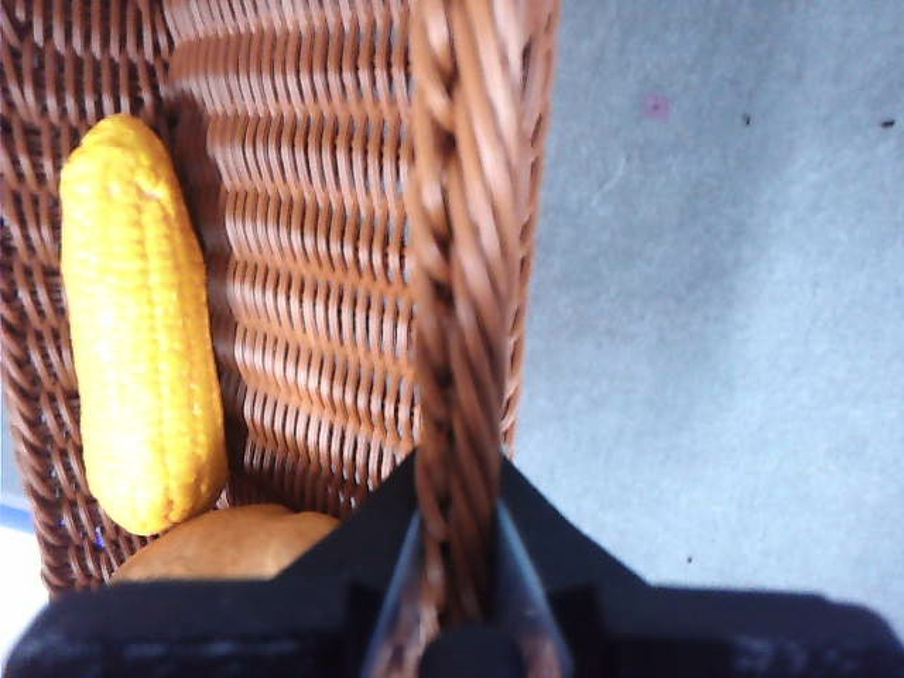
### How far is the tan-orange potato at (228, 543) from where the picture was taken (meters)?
0.190 meters.

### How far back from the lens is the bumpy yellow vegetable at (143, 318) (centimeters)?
20.1 centimeters.

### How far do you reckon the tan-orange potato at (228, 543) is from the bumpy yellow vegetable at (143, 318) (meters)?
0.075 meters.

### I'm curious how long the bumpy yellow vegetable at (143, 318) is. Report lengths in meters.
0.135 meters.

